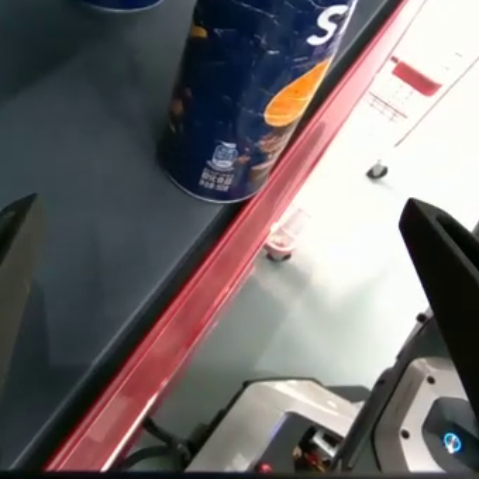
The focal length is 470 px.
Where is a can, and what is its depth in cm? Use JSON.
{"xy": [271, 16], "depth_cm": 16.3}
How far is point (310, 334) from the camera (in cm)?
129.4
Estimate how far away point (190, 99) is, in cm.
21.2
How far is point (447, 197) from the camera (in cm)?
164.4
